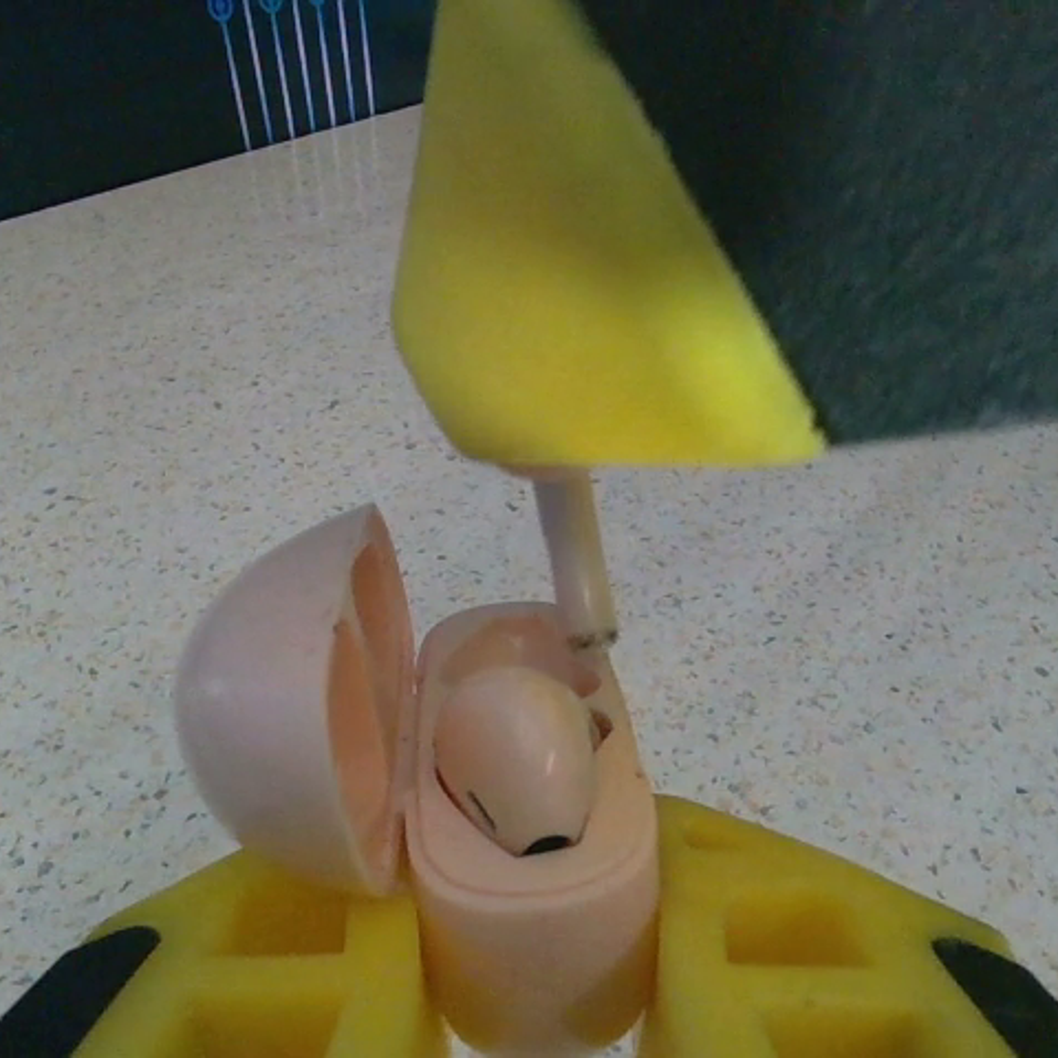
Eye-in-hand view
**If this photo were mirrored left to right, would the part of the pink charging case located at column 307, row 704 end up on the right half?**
yes

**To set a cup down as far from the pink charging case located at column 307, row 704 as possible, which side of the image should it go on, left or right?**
right

